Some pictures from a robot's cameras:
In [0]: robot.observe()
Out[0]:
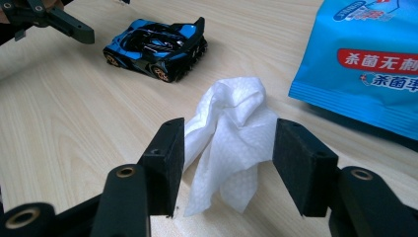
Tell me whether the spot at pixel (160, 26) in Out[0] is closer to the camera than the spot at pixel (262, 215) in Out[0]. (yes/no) no
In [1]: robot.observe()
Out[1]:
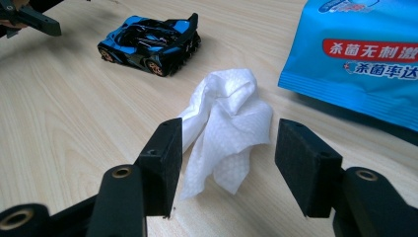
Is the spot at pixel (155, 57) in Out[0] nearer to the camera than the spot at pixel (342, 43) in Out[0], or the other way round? the spot at pixel (342, 43) in Out[0]
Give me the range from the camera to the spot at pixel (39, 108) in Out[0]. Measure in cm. 26.7 centimeters
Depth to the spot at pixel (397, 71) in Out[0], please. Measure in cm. 10.8 centimeters
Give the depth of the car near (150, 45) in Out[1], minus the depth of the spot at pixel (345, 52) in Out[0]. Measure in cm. 10.4 centimeters
